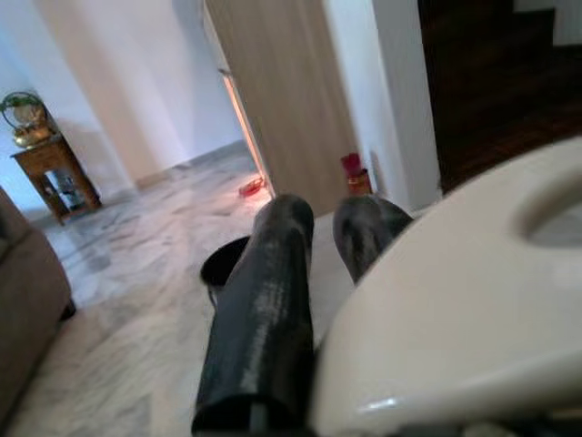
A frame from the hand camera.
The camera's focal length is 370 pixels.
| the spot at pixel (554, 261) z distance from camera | 2.4 in. |
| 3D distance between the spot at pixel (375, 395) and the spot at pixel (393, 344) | 0.4 in. |
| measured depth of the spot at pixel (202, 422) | 3.5 in. |
